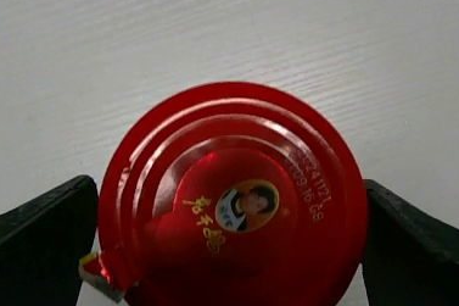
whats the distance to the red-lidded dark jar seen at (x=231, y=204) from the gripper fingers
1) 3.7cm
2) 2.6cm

1) 3.7cm

